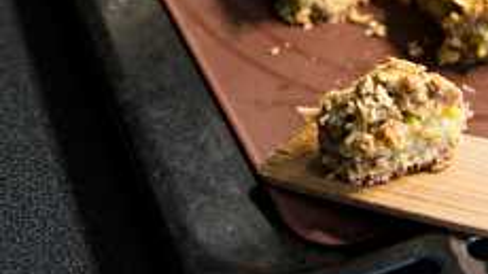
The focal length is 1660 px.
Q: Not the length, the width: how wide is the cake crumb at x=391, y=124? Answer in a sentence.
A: From the image, the width of the cake crumb at x=391, y=124 is estimated at 7cm.
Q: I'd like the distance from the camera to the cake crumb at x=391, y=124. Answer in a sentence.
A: Seen from the camera, the cake crumb at x=391, y=124 lies at a depth of 72cm.
